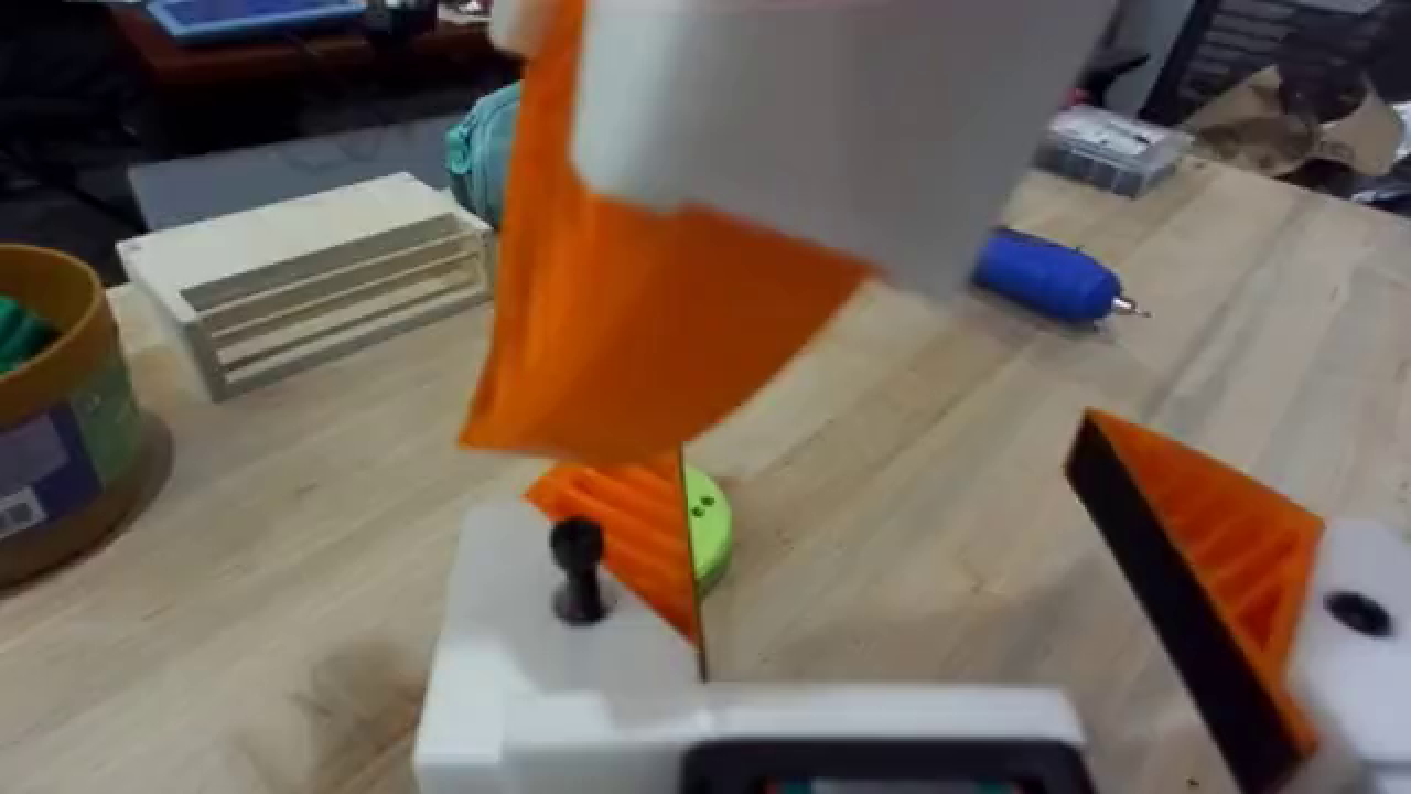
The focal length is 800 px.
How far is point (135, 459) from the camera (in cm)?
36.5
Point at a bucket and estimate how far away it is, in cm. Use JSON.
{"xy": [54, 442], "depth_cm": 31.6}
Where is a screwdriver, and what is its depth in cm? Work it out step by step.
Location: (1048, 270)
Edges: (1050, 316), (1080, 252)
Size in the image = sqrt((1080 - 1050)^2 + (316 - 252)^2) = 71 px
True size ≈ 4.7 cm
Depth = focal length * true size / size in the image = 800 * 4.7 / 71 = 53.0 cm
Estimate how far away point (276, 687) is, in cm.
31.0
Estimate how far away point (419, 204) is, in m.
0.53
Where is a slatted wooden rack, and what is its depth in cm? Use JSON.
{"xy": [309, 279], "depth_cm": 47.4}
